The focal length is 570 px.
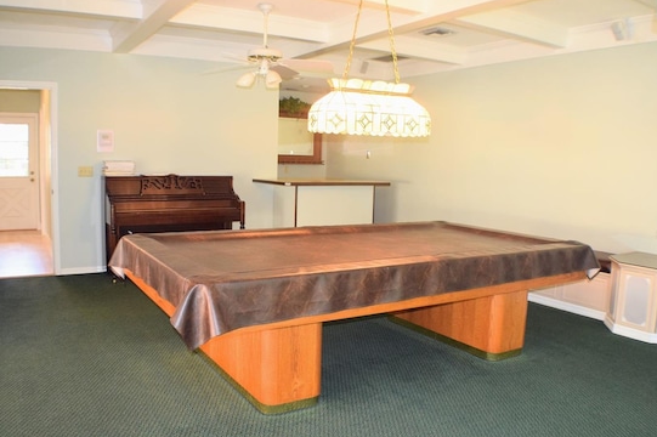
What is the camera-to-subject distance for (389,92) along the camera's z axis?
11.1ft

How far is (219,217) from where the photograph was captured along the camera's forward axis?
20.7ft

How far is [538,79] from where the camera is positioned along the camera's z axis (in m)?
5.79

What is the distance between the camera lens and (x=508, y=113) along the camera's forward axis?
19.9 ft

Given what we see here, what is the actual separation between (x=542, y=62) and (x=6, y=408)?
535cm

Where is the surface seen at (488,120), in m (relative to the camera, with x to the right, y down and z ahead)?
(1.73, -1.06, 6.31)

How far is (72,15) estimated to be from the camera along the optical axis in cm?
474

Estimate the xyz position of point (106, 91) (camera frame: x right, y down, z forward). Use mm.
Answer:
(-2414, -1377, 6203)

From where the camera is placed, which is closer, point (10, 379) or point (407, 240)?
point (10, 379)

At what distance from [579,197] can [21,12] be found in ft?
17.5

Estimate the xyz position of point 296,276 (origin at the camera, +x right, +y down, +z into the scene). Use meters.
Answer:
(-0.15, 0.27, 2.69)

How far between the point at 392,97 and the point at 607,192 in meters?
2.86

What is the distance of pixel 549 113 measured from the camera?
18.6 ft

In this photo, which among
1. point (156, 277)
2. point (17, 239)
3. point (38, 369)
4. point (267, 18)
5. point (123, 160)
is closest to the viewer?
point (156, 277)

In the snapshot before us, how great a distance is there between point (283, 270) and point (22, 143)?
834 cm

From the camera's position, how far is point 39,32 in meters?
5.82

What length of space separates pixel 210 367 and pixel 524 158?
3872mm

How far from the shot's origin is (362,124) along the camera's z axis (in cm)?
328

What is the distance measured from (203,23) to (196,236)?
7.18ft

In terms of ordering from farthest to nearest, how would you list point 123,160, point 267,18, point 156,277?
point 123,160 > point 267,18 > point 156,277

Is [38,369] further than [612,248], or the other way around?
[612,248]

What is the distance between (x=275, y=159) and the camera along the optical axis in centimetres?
725

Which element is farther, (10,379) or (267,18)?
(267,18)
